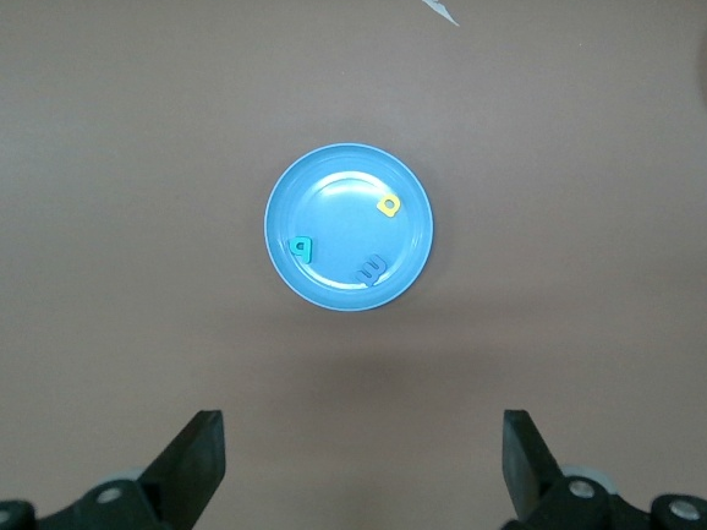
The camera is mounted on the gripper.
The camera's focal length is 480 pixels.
**Question:** Quick one: depth of the blue plate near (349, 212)?
1: 41in
2: 23in
**Answer:** 2

**Question:** Does the end effector need a leftward or rightward shift to align with the blue plate?
1: left
2: right
**Answer:** 1

**Question:** From the end effector's own viewpoint, up or down to point at the blue plate?
1: down
2: up
**Answer:** 2

